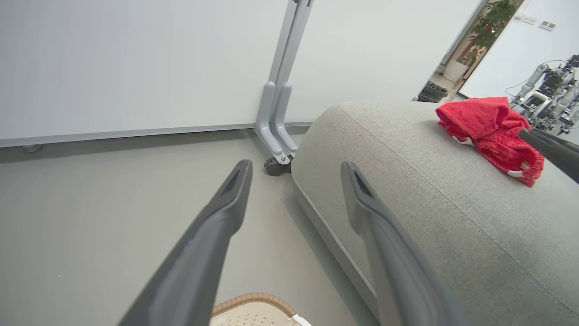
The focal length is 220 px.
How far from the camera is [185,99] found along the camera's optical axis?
59.9 centimetres

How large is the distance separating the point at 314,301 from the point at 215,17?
67.9 centimetres

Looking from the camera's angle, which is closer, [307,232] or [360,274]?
[360,274]

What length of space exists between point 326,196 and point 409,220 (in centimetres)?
17.2

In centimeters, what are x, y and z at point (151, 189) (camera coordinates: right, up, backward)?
(-34.8, -8.3, -55.1)

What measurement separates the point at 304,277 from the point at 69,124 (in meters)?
0.646

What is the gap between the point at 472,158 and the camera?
38.6 cm

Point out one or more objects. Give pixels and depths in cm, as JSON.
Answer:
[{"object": "caster", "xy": [275, 166], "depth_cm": 70.7}]

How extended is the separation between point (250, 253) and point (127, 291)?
0.239 m

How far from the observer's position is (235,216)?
8.3cm

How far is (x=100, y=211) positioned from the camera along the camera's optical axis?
471 mm

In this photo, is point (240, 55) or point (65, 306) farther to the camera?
point (240, 55)

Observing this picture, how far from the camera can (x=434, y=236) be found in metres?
0.315

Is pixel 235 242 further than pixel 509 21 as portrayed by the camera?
No

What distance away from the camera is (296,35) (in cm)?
65.2

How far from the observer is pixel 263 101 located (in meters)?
0.732

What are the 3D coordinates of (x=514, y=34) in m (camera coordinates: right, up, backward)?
(3.159, 1.717, -2.923)

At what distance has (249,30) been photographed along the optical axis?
57.3cm
